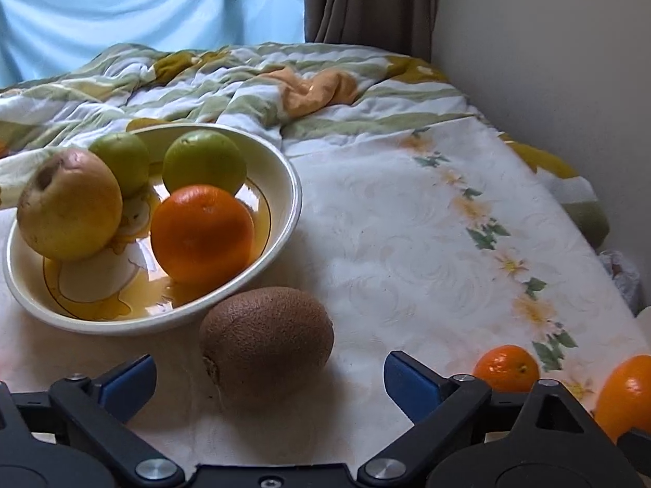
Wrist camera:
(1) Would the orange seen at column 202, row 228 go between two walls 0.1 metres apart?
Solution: Yes
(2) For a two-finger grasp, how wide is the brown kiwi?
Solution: 0.059 metres
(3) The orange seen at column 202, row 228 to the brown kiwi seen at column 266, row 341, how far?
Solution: 0.066 metres
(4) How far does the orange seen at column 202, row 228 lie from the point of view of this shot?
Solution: 0.187 metres
